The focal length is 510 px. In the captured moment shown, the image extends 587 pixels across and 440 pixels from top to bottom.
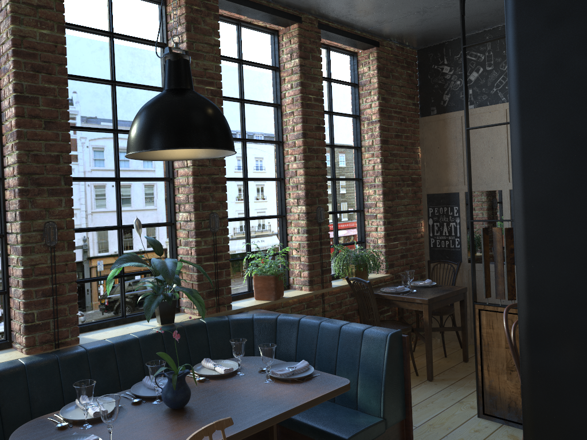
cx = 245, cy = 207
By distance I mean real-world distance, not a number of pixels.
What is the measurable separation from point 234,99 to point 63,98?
1.61 m

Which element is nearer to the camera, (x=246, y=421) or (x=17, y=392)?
(x=246, y=421)

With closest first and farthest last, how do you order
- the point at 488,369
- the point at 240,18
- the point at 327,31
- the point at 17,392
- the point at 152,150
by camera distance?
the point at 152,150, the point at 17,392, the point at 488,369, the point at 240,18, the point at 327,31

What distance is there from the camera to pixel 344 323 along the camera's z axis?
10.7ft

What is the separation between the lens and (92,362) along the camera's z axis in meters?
2.92

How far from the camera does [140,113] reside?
7.45ft

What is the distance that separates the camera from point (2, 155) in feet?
9.95

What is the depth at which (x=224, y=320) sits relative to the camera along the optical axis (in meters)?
3.53

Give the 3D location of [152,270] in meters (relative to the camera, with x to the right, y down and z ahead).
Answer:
(-0.61, 0.42, 3.32)

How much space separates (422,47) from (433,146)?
3.74ft

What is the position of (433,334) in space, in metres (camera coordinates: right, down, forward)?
(2.15, 1.46, 5.77)

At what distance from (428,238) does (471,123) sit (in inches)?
52.9

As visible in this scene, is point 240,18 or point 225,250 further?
point 240,18

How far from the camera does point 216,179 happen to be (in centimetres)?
381

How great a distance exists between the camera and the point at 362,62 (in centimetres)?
544

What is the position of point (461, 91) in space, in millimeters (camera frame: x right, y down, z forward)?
(2331, -1242, 5453)

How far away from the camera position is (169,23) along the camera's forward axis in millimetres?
3817

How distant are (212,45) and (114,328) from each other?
7.15ft

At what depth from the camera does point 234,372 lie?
2874 millimetres

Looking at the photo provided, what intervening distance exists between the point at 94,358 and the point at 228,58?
2.61 m

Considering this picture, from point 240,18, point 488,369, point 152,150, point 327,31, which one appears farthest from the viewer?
point 327,31

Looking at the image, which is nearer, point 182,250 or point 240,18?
point 182,250

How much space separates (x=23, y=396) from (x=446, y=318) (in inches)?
159
